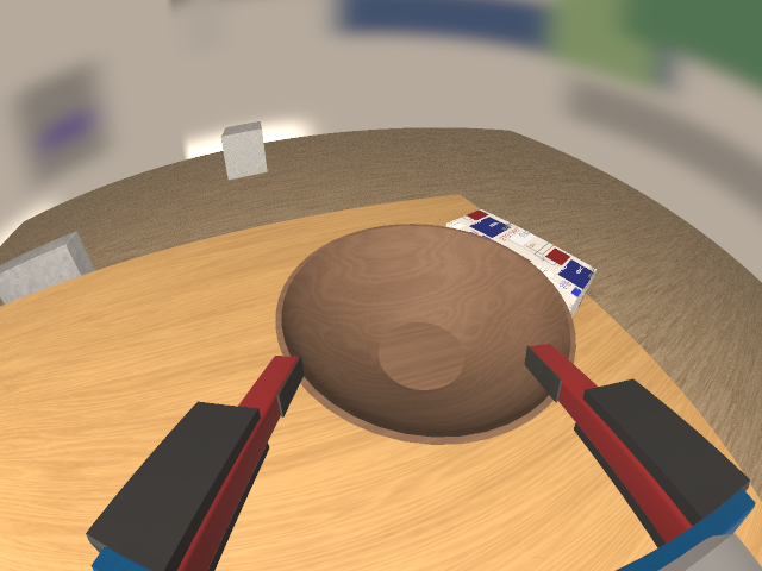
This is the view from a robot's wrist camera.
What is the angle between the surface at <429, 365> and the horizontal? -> ~0 degrees
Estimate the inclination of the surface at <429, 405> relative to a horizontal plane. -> ~37 degrees
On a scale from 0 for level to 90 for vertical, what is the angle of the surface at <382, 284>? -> ~39 degrees
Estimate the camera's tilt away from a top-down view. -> ~51 degrees
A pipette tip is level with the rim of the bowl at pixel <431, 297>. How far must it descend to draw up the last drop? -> ~72 mm
